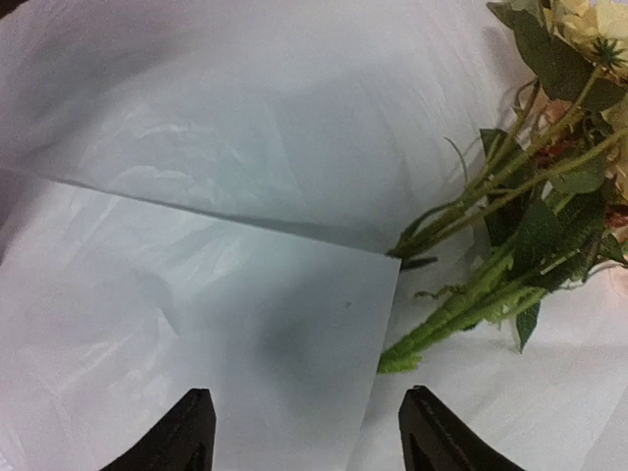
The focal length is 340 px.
### Camera distance of the flowers @ (535, 231)? If something is missing from the image, reply 'N/A'.
Around 12.5 centimetres.

### wrapping paper visible? (yes/no)
Yes.

